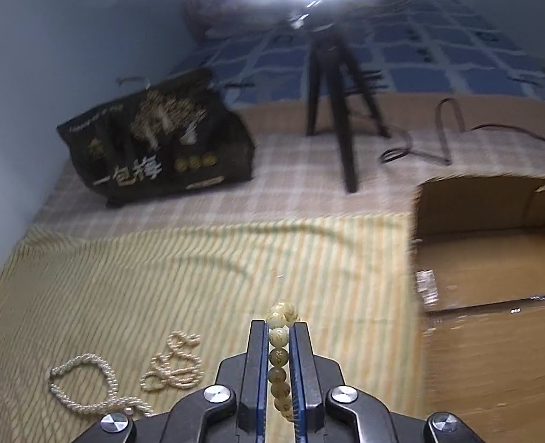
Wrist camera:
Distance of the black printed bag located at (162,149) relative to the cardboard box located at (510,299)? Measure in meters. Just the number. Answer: 0.400
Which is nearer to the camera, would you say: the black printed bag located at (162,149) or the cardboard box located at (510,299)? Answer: cardboard box
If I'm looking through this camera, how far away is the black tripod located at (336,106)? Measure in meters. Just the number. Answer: 0.327
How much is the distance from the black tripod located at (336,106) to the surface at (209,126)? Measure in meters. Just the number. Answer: 0.141
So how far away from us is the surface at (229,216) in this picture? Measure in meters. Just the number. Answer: 0.369
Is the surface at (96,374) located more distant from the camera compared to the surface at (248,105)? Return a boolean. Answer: false
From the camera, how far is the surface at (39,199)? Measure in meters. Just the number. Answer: 0.525
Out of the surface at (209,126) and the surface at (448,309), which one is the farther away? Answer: surface at (209,126)
